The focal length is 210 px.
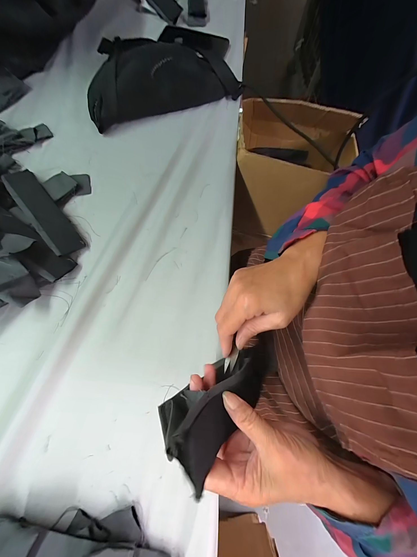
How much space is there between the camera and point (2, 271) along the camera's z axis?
0.920 ft

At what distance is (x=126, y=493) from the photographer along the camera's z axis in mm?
253

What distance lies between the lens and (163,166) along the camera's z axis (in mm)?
399

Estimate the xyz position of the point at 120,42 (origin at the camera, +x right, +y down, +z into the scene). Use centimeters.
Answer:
(-15.8, -42.5, 37.8)

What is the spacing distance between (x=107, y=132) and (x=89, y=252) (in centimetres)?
25.2

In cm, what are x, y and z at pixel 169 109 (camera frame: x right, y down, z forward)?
(-8.1, -35.3, 43.8)

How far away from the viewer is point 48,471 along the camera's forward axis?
0.844ft

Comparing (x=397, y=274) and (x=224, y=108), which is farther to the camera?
(x=224, y=108)

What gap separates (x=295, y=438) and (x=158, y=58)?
0.61 meters

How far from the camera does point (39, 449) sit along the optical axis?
10.32 inches

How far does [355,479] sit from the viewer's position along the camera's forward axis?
184mm

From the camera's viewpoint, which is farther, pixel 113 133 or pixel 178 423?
pixel 113 133

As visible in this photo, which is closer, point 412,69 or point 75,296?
point 75,296

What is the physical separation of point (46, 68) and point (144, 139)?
1.037ft

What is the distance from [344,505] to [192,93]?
24.85 inches

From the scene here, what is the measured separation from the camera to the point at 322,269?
0.719 ft

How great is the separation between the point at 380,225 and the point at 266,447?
8.02 inches

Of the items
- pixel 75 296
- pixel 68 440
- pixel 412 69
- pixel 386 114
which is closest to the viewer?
pixel 68 440

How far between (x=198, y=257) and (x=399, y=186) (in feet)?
0.84

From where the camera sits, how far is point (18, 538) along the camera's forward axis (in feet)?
0.70

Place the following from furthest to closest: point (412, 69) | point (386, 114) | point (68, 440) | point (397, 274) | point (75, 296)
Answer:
point (386, 114)
point (412, 69)
point (75, 296)
point (68, 440)
point (397, 274)

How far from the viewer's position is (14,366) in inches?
11.46

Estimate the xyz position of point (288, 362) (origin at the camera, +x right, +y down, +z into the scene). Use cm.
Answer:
(11.5, 12.0, 30.1)
